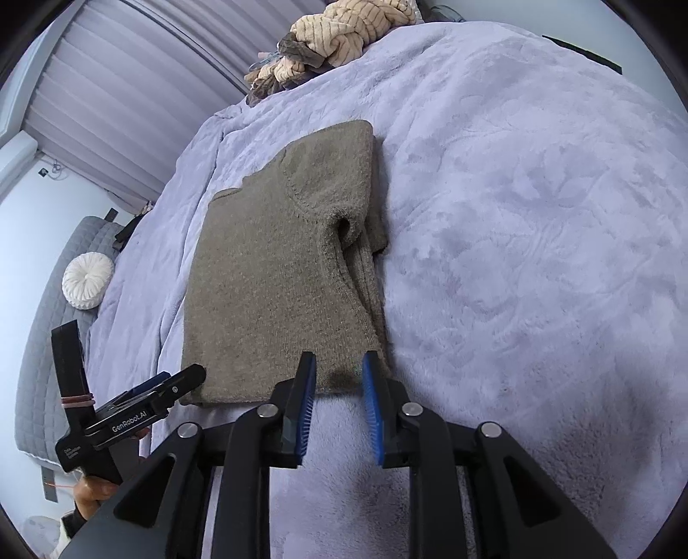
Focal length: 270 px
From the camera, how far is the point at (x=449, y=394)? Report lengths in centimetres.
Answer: It's 10.3 cm away.
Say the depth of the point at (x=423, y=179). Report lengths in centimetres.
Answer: Its depth is about 16.5 cm.
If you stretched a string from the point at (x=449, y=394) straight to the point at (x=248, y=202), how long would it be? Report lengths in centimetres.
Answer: Best guess: 25.8 cm.
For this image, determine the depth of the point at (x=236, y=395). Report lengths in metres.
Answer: It's about 0.169 m away.
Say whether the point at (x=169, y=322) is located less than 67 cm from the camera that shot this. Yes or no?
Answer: yes
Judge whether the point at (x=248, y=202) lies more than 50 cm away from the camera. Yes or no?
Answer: no
